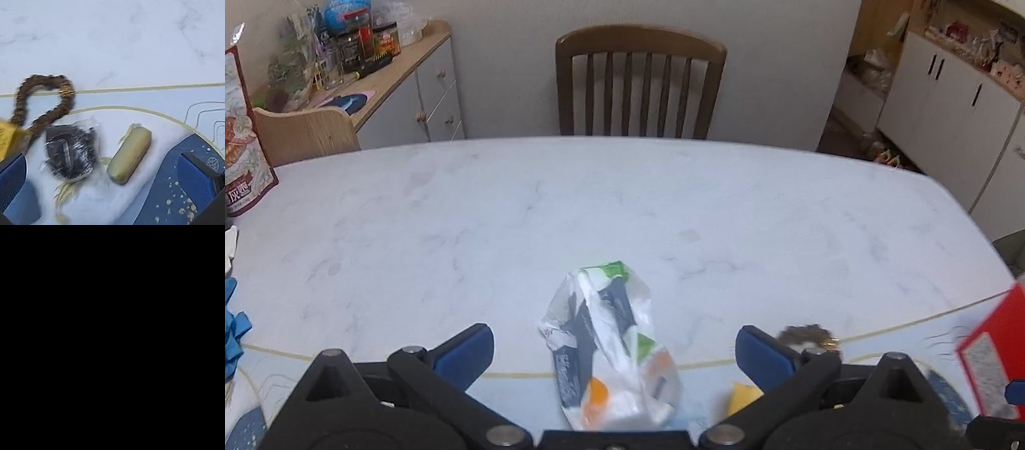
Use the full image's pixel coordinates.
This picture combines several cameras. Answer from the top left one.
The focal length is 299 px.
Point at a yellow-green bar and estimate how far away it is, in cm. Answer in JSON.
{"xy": [131, 151], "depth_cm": 23.8}
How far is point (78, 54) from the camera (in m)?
0.339
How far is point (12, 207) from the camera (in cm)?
23.7
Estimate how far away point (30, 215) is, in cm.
23.1
